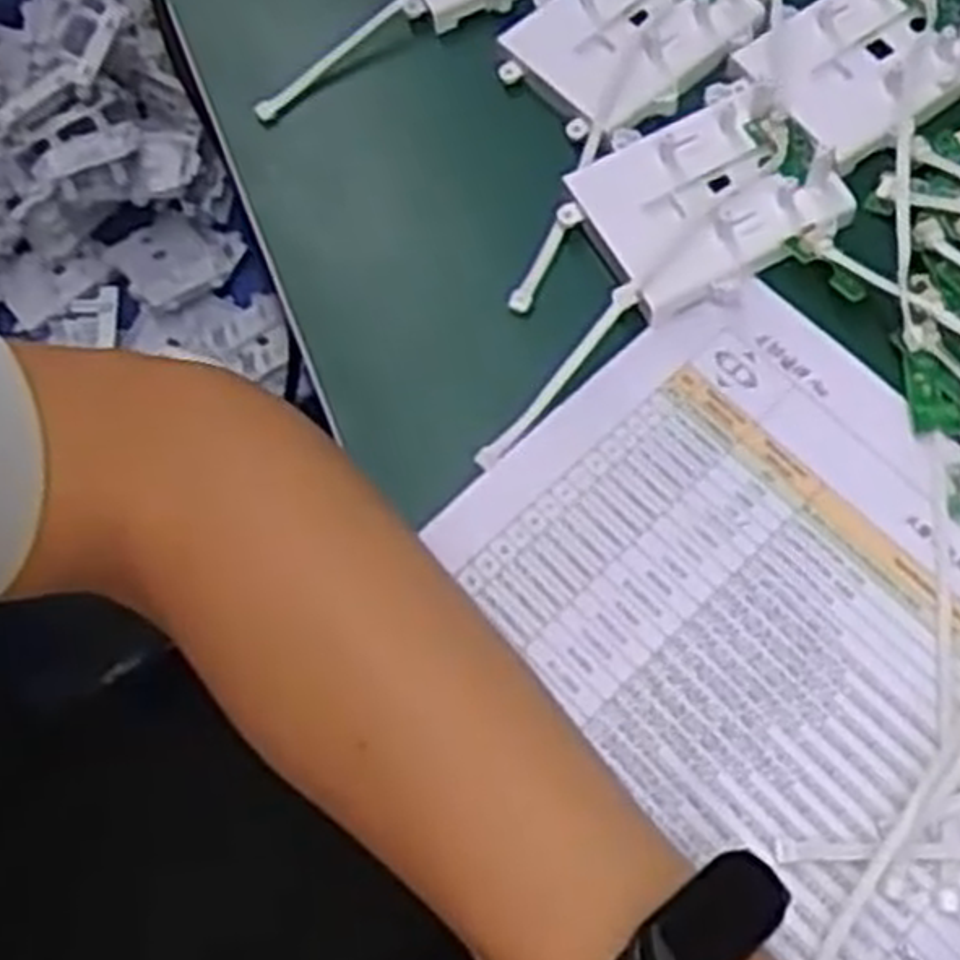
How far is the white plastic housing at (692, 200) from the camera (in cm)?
43.1
